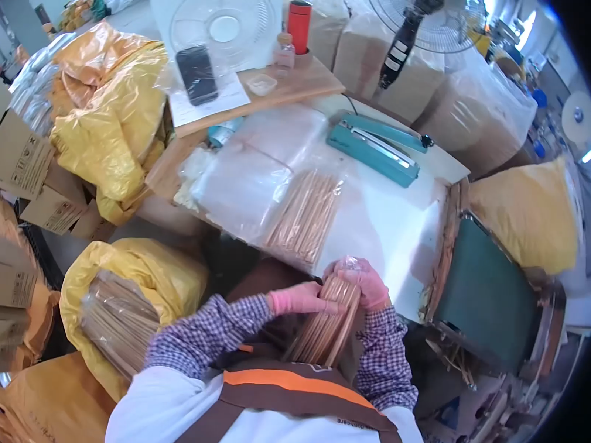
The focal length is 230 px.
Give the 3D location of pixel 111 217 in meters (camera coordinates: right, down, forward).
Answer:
(-0.662, -0.012, 0.632)

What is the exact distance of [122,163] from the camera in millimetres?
510

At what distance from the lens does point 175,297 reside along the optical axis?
42.0 cm

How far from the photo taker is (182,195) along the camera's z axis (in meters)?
0.59

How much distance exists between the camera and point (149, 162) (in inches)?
24.37

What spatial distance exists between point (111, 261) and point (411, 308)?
0.79 m

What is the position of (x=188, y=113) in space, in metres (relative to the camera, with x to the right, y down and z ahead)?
(-0.277, -0.293, 0.512)

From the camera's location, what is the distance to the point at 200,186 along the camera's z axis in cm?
58.2

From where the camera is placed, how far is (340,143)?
68.4cm

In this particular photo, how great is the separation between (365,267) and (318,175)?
308 millimetres

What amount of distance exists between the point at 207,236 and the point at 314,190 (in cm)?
57.0

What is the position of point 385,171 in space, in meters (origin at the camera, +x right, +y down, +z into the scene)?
(0.293, -0.157, 0.679)

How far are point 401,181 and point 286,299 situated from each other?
0.53 metres

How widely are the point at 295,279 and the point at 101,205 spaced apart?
0.77 metres

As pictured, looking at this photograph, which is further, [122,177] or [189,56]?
[122,177]

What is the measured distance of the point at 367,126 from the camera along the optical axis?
0.63 meters

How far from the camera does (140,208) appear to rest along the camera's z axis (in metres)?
0.74

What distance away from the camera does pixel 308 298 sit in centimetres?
39.6

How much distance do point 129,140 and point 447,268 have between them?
1.07 meters
